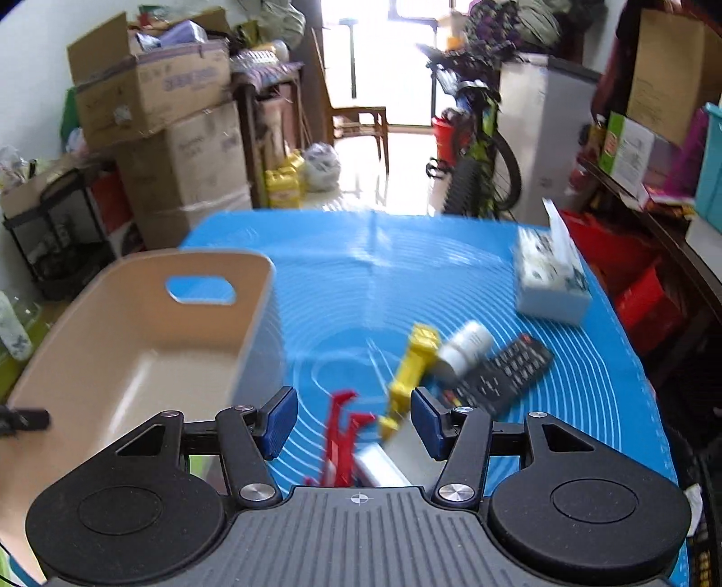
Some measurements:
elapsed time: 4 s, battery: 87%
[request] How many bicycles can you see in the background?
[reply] There is one bicycle in the background.
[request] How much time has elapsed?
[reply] 4 s
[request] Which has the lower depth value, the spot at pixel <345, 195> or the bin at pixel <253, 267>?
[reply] The bin at pixel <253, 267>
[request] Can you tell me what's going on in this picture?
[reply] A black two-fingered gripper is held over a blue-covered table with a beige tub, a remote, a tissue box and other small items, in a cluttered room with cardboard boxes and a bicycle.
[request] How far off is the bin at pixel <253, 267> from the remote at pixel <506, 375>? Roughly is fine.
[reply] 10 inches
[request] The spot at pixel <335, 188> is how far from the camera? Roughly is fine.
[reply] 70 inches
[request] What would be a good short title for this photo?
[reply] Robot gripper over a cluttered table
